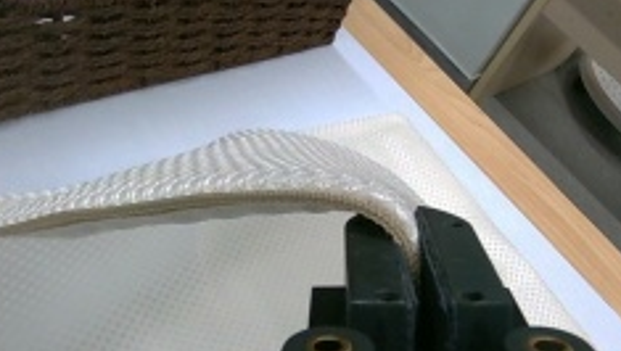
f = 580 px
How far is the surface at <432, 75> from where the picture was taken, in inches? Leave out the unit. Answer: 19.6
Of the surface at <392, 254> and the basket @ <59, 32>, which sits deeper in the scene? Answer: basket @ <59, 32>
How far away does the bag @ <122, 349> sit from the point where this was shot, in inches? Leave out the unit. Answer: 9.2
From the bag @ <122, 349>, how far is the basket @ <59, 32>, in inches? Leave out the unit. Answer: 5.8
Estimate the camera's range to the surface at <1, 11>. Use inches. Leave out the unit. Answer: 10.0
